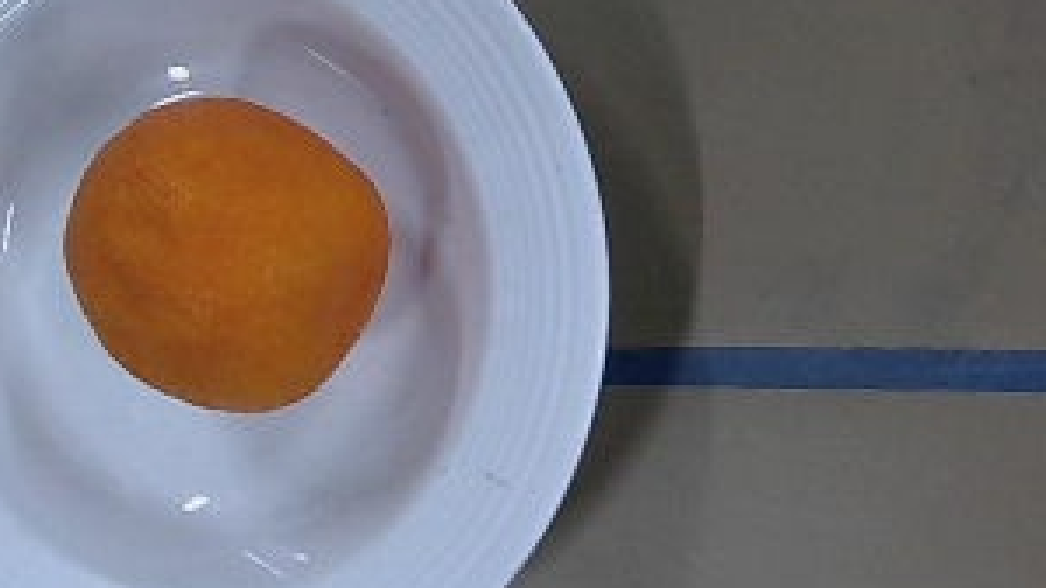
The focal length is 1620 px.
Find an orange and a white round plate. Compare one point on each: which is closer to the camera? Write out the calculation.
Orange: at (222, 232), depth: about 36.3 cm
White round plate: at (183, 565), depth: about 42.6 cm
Comparison: 36.3 < 42.6
Closer: orange
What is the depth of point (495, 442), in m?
0.390
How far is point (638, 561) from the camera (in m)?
0.408
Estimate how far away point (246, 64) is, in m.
0.422
